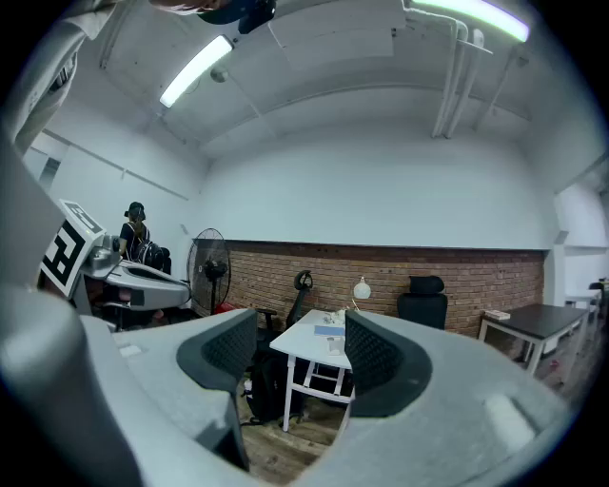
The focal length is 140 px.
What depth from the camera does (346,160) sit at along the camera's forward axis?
1.457 m

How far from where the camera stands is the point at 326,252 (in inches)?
58.95

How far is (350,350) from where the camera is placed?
82mm

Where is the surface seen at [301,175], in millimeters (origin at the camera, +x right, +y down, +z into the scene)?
(-22, -796, 1636)

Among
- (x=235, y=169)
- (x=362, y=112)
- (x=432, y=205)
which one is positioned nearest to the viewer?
(x=432, y=205)

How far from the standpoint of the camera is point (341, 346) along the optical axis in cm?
68.7

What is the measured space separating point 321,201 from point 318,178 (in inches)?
11.61

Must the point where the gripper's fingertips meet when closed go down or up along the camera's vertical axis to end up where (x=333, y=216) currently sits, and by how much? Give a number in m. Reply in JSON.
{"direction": "up", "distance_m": 0.308}

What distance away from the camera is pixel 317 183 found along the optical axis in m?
1.536

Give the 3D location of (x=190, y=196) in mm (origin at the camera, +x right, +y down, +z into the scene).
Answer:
(-2161, -883, 2315)

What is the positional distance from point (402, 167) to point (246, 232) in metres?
1.931

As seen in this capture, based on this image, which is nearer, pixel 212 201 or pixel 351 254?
pixel 351 254

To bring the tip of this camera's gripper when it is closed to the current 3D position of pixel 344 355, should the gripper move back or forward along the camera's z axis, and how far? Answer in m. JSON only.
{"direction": "forward", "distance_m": 0.492}

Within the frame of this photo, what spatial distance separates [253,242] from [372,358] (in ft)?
6.382

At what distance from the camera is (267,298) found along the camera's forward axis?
1.649m

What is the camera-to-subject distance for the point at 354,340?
3.11 inches

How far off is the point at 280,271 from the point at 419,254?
4.842 ft

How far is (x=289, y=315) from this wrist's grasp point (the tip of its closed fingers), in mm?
1201

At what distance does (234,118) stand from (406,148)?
240.0cm

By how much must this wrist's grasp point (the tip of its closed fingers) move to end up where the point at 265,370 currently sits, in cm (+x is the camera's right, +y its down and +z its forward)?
(-24.2, 81.4, 66.4)

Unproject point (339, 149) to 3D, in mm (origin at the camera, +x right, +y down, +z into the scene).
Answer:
(429, -1094, 1518)

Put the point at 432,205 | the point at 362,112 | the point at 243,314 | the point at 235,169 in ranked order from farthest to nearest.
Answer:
the point at 235,169 → the point at 362,112 → the point at 432,205 → the point at 243,314

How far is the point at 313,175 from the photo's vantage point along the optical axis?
5.157ft

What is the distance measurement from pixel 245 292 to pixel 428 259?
7.005ft

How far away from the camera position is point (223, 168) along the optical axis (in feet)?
7.604

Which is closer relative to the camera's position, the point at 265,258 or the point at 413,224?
the point at 413,224

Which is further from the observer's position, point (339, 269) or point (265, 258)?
point (265, 258)
